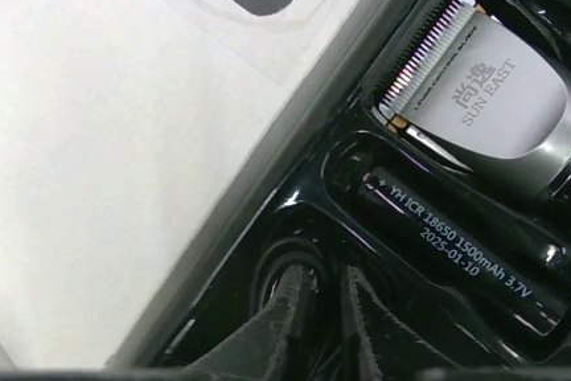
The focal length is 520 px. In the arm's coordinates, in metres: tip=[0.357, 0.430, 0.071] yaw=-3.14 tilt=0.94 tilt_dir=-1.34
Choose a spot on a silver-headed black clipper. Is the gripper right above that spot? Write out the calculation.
Silver-headed black clipper: pixel (496, 106)
Where the gripper would land: (331, 276)
Error right in the picture ≈ 0.047 m
Error up in the picture ≈ 0.048 m
Picture right, in the arm's axes = (cos(yaw), sin(yaw)) = (cos(-3.14), sin(-3.14)) = (-1.000, -0.002)
Picture up, in the arm's axes = (-sin(yaw), cos(yaw)) = (0.002, -1.000)
Move = error right * picture right + error up * picture up = 0.047 * (-1.000, -0.002) + 0.048 * (0.002, -1.000) = (-0.047, -0.048) m
New position = tip + move = (0.357, 0.430) + (-0.047, -0.048) = (0.310, 0.382) m
Length of the move = sqrt((-0.047)^2 + (-0.048)^2) = 0.067 m
Lined up (within 0.02 m)? 0.067 >= 0.02, so no
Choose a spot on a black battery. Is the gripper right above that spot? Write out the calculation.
Black battery: pixel (467, 245)
Where the gripper would land: (331, 276)
Error right in the picture ≈ 0.039 m
Error up in the picture ≈ 0.009 m
Picture right, in the arm's axes = (cos(yaw), sin(yaw)) = (cos(-3.14), sin(-3.14)) = (-1.000, -0.002)
Picture up, in the arm's axes = (-sin(yaw), cos(yaw)) = (0.002, -1.000)
Move = error right * picture right + error up * picture up = 0.039 * (-1.000, -0.002) + 0.009 * (0.002, -1.000) = (-0.039, -0.009) m
New position = tip + move = (0.357, 0.430) + (-0.039, -0.009) = (0.318, 0.421) m
Length of the move = sqrt((-0.039)^2 + (-0.009)^2) = 0.040 m
Lined up (within 0.02 m)? 0.040 >= 0.02, so no
